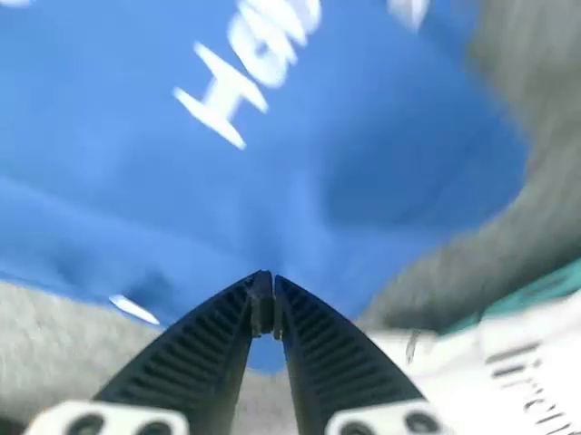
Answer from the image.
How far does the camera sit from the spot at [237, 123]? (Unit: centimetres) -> 14.7 cm.
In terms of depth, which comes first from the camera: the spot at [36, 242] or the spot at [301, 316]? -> The spot at [301, 316].
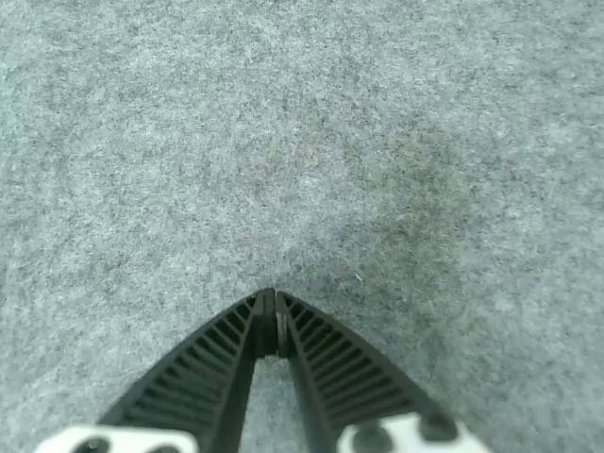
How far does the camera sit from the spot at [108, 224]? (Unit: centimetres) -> 17.2 cm.
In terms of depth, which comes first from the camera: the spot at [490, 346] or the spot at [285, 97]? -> The spot at [490, 346].
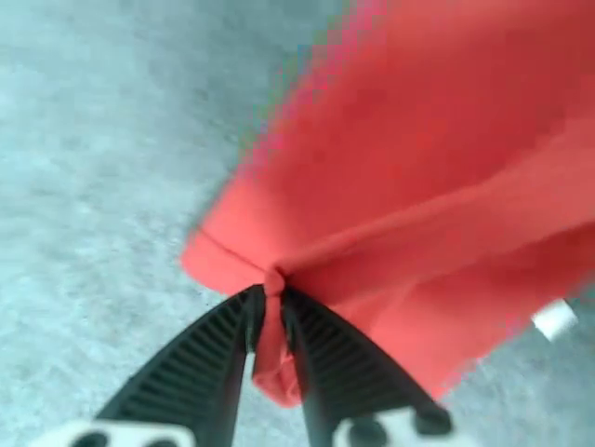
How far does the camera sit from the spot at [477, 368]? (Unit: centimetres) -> 18.7 cm.
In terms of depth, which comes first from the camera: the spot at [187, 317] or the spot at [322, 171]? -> The spot at [322, 171].
